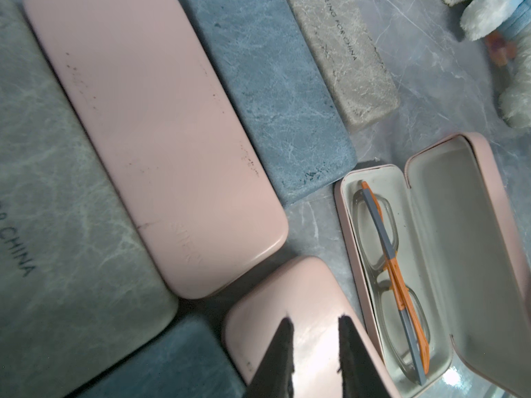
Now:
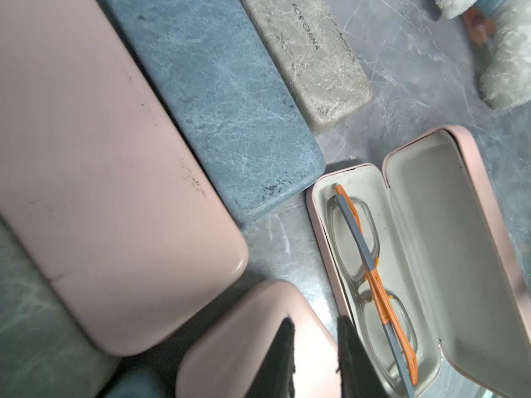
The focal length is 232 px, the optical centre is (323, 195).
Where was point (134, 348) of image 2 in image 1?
[195, 294]
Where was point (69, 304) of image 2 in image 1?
[151, 248]
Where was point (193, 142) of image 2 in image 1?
[251, 129]
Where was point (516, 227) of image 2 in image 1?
[530, 242]
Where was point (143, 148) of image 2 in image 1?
[213, 130]
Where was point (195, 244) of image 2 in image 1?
[247, 214]
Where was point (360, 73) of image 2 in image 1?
[390, 83]
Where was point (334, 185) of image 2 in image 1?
[360, 181]
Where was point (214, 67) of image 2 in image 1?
[271, 69]
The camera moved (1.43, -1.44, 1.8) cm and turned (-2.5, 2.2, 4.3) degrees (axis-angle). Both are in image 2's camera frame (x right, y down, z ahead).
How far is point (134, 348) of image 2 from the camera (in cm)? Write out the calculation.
In image 1: (195, 294)
Lens distortion: small, but non-square pixels can throw off triangulation
Estimated depth ≈ 9.5 cm
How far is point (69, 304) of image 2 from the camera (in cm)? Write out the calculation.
In image 1: (151, 248)
Lens distortion: small, but non-square pixels can throw off triangulation
Estimated depth ≈ 8.8 cm
